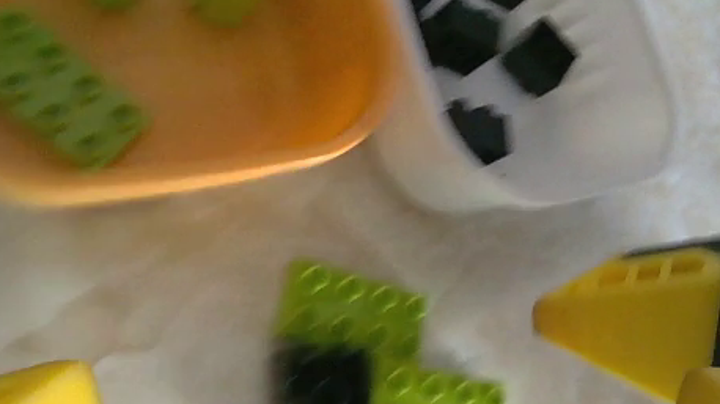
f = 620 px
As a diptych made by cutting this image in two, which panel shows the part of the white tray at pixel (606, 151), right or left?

Right

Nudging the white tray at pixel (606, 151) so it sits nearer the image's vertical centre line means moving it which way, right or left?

Left

